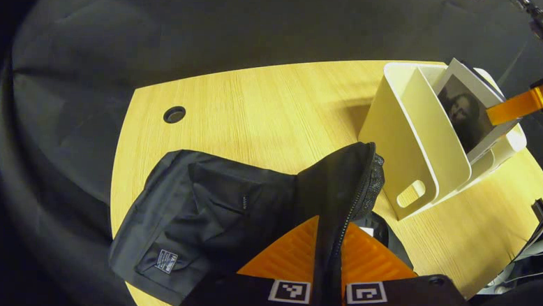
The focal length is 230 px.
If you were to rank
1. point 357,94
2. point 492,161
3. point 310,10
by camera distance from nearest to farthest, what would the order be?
1. point 492,161
2. point 310,10
3. point 357,94

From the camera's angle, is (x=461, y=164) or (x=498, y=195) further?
(x=498, y=195)

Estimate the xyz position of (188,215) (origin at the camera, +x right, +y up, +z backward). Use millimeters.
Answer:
(-129, -106, -311)

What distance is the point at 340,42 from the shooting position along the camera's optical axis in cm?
54.0

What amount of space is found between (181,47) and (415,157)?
1.884 ft

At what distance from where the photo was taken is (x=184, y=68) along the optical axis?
544 mm

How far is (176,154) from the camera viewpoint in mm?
369

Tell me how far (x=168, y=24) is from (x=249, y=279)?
0.555 meters

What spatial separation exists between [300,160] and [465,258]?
416 millimetres

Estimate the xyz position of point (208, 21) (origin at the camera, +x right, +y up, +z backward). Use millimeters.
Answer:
(-167, 331, -419)

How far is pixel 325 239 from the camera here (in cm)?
10.7

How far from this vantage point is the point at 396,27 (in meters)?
0.484

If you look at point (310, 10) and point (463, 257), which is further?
point (310, 10)

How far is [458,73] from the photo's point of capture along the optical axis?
0.255 m

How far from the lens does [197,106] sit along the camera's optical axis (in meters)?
0.524

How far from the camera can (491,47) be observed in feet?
1.714

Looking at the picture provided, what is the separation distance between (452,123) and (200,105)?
54.9 cm
